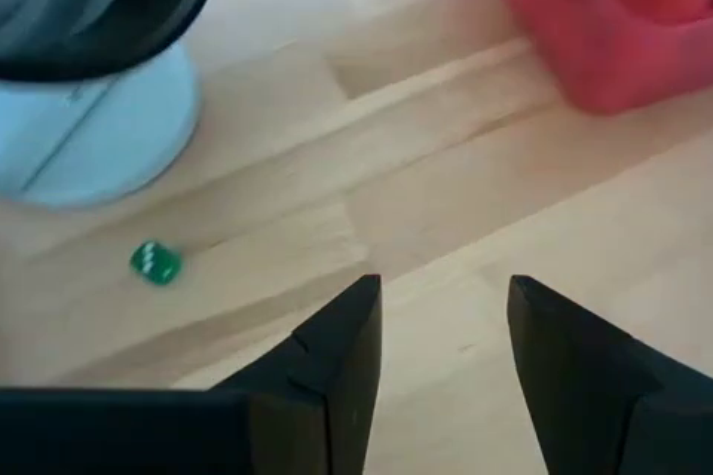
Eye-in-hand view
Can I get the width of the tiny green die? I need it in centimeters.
2.0
